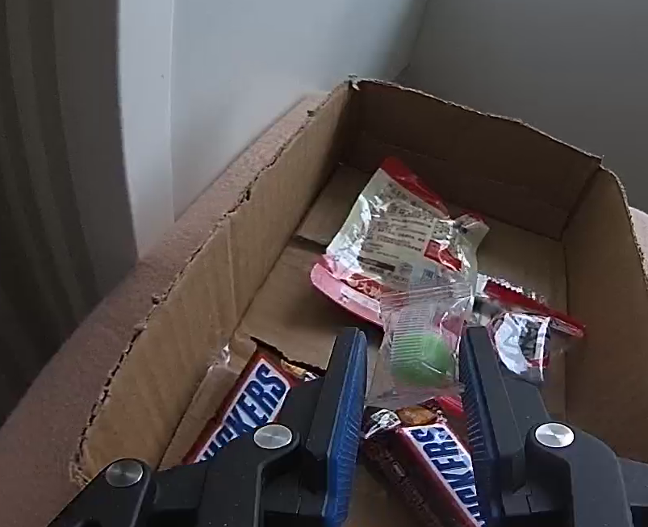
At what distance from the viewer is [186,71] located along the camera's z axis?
0.223 meters

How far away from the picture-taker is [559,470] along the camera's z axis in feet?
0.221

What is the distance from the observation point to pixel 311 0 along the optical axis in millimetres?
319

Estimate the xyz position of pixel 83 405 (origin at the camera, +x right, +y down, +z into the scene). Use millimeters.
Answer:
(-99, 58, 180)

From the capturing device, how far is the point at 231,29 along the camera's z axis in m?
0.242

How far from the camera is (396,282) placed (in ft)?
0.774

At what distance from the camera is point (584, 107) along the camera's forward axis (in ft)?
2.289

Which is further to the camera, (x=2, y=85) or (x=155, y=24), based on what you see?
(x=2, y=85)

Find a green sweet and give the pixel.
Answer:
[420,352]

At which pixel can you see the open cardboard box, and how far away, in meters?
(625, 259), 0.210 meters

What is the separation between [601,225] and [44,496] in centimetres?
29.5

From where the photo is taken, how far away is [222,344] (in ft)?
0.666

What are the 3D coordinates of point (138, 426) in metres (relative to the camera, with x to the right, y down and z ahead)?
(-0.058, 0.050, 0.141)

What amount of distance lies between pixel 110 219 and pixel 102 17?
4.00 inches

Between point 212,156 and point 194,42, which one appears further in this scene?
point 212,156

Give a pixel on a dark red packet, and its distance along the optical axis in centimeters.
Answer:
(524, 336), 19.7 centimeters

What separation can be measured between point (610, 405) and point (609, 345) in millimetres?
32

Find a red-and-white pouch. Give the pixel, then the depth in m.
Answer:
(403, 235), 0.249 m

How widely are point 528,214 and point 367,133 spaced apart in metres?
0.113

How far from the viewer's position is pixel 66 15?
6.21 inches
